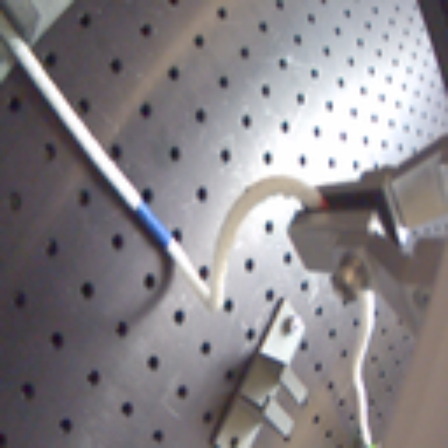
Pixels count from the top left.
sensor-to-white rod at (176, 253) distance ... 0.198 m
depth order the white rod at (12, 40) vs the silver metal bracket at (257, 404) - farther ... The silver metal bracket
